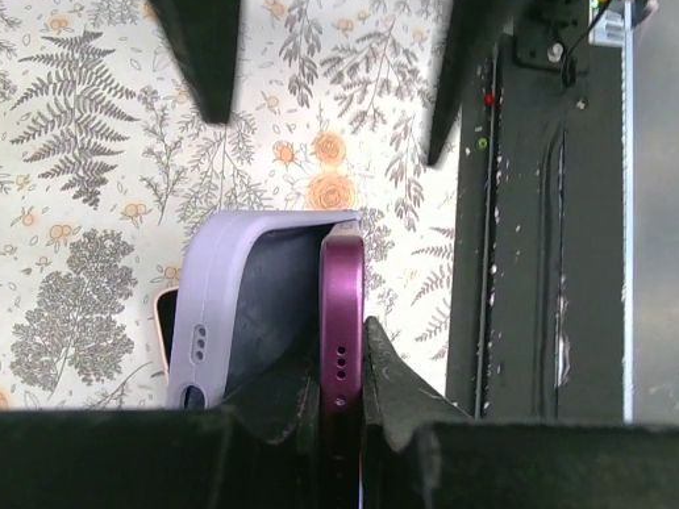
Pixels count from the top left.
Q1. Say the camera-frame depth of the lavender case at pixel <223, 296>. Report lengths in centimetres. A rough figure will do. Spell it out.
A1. nine centimetres

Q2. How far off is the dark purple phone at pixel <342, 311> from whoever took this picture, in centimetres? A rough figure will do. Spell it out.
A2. nine centimetres

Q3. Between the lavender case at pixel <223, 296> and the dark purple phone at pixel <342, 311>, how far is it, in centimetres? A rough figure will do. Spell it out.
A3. two centimetres

